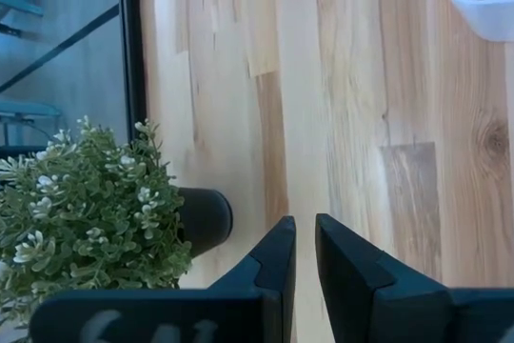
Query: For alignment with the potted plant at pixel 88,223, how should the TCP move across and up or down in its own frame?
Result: left by 0.132 m; down by 0.043 m
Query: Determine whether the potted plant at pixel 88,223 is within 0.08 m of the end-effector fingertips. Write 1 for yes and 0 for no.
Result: 0
